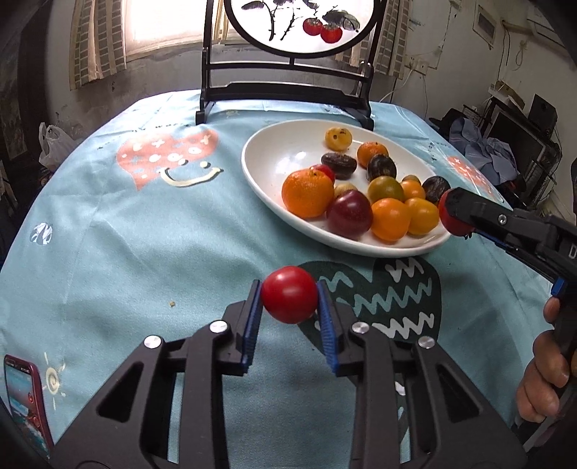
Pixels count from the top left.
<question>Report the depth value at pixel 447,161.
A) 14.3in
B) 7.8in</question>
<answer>A</answer>
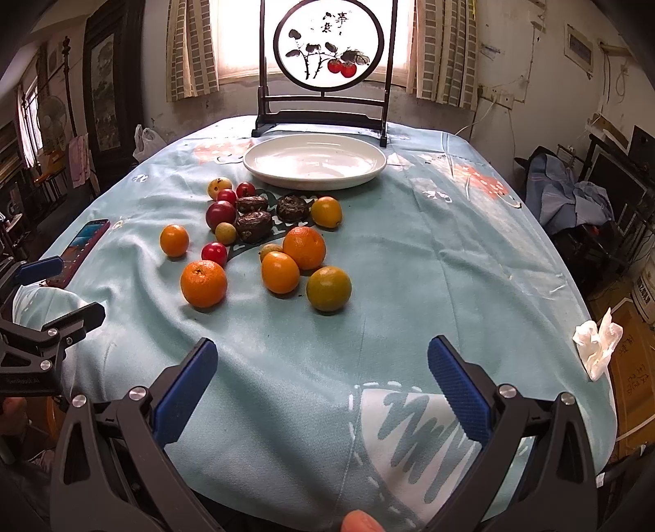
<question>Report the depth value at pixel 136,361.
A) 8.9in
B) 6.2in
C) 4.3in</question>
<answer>B</answer>
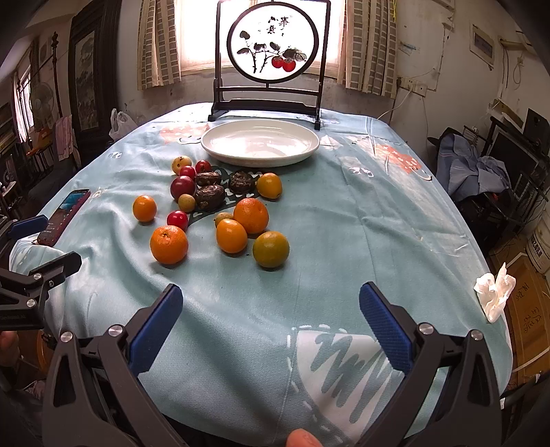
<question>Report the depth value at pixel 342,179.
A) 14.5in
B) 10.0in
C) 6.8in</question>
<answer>A</answer>
